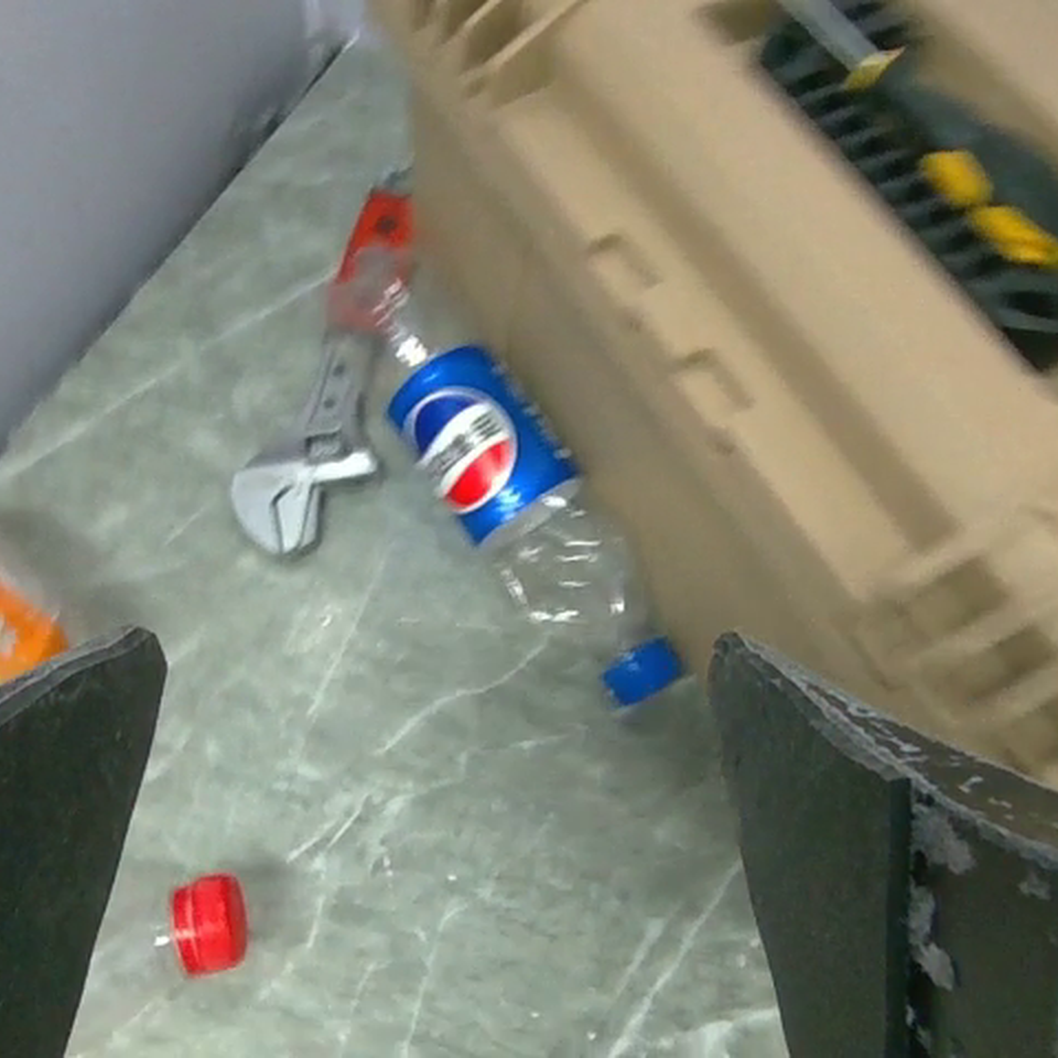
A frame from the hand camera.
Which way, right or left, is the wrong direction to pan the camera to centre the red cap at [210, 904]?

right

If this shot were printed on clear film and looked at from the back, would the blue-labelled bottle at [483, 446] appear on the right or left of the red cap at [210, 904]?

left

